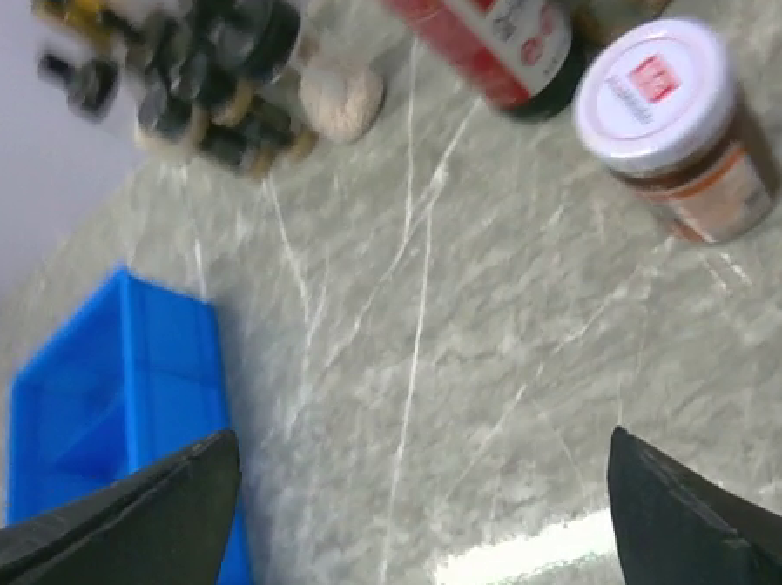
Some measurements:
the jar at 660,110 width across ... 6 cm
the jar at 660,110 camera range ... 26 cm
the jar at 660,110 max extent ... 11 cm
